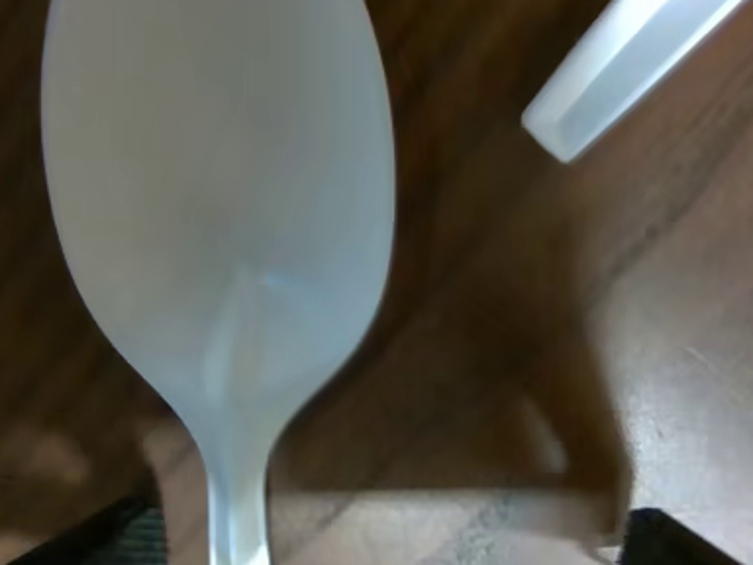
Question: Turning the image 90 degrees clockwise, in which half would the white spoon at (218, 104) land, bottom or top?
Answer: top

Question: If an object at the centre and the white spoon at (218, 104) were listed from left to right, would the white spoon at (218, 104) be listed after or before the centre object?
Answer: before

